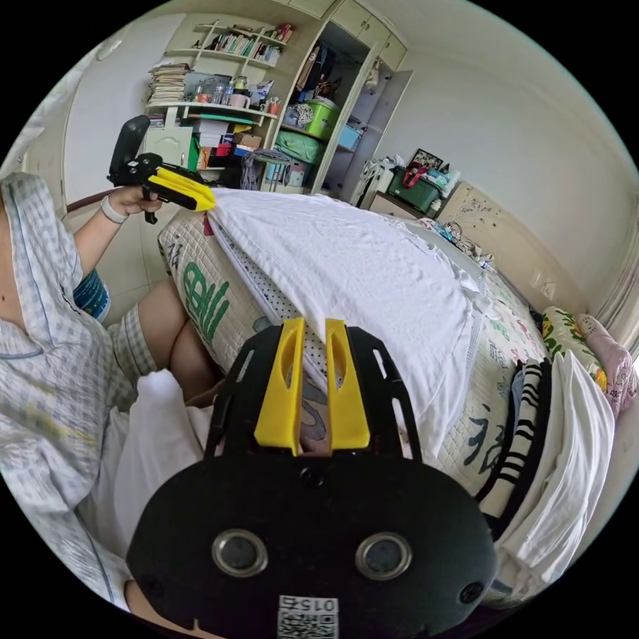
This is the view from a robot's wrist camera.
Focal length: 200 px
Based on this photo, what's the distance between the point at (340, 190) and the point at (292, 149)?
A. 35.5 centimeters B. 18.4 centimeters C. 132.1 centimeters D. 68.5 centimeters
C.
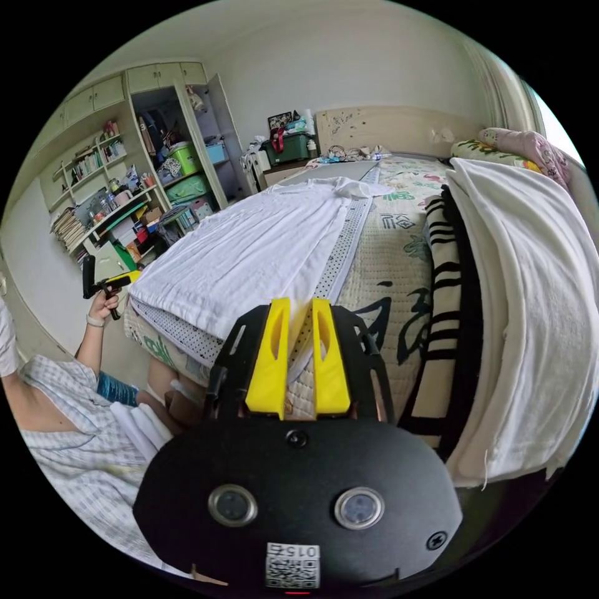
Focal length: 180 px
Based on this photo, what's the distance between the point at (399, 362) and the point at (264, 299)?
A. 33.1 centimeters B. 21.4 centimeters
B.
